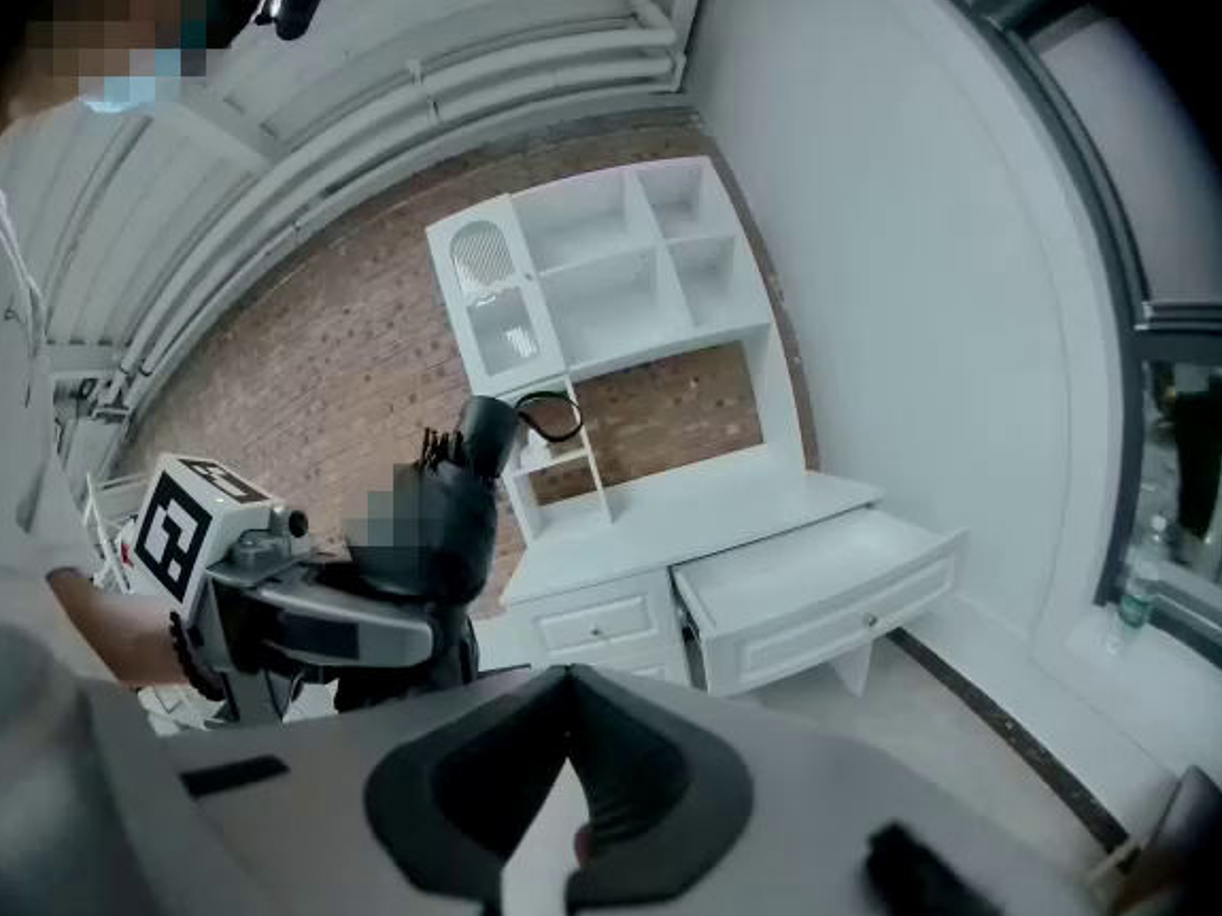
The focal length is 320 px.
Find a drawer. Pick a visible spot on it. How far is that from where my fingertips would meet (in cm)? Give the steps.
Where the fingertips would meet: pixel (547, 658), depth ~ 10.7 cm
Drawer: pixel (628, 617), depth ~ 73.7 cm
Ahead = object depth - fingertip depth = 73.7 - 10.7 = 63.0 cm
Right of the fingertips ~ 15.1 cm
Down from the fingertips ~ 21.0 cm
Total distance = sqrt(ahead**2 + right**2 + down**2) = sqrt(63.0**2 + 15.1**2 + 21.0**2) = 68.1 cm
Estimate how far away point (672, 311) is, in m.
0.948
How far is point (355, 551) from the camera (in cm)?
16.1
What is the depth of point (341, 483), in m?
1.409
